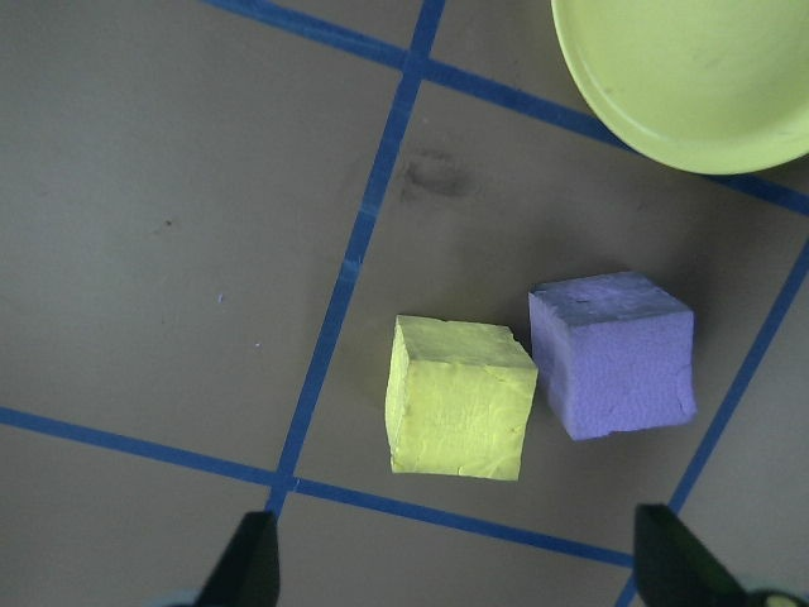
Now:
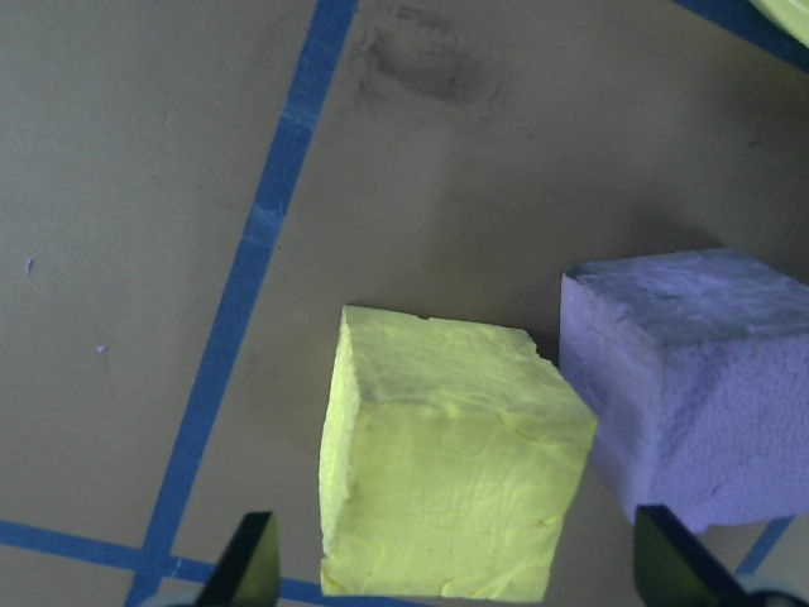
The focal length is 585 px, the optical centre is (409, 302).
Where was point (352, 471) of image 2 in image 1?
[406, 398]
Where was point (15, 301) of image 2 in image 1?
[211, 319]
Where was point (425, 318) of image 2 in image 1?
[446, 320]
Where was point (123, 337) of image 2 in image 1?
[270, 338]
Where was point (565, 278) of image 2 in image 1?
[529, 294]
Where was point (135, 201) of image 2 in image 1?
[279, 260]
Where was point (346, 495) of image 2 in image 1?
[404, 412]
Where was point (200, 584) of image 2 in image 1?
[311, 496]
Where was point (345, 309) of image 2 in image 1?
[398, 316]
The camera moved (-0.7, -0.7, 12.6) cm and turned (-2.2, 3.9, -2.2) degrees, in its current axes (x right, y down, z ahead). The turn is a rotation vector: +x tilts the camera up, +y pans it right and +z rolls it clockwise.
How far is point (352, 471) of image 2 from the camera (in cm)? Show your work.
In image 1: (406, 398)
Lens distortion: small
Without the rotation = (406, 398) rotated by (2.2, -3.9, 2.2) degrees = (363, 374)
Shift in y = 374 - 471 = -97 px
Pixels from centre = 374 - 302 = 72 px
Depth = (focal length * move down - pixels from centre * move ahead) / shift = (585 * (-0.7) - 72 * 12.6) / (-97) = (-409.5 - 907.2) / (-97) = -1316.7 / (-97) = 13.6 cm
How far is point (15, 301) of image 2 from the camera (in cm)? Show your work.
In image 1: (211, 319)
Lens distortion: small
Without the rotation = (211, 319) rotated by (2.2, -3.9, 2.2) degrees = (165, 288)
Shift in x = 165 - 15 = 150 px
Pixels from centre = 165 - 409 = -244 px
Depth = (focal length * move right - pixels from centre * move ahead) / shift = (585 * (-0.7) - (-244) * 12.6) / 150 = (-409.5 - (-3074.4)) / 150 = 2664.9 / 150 = 17.8 cm
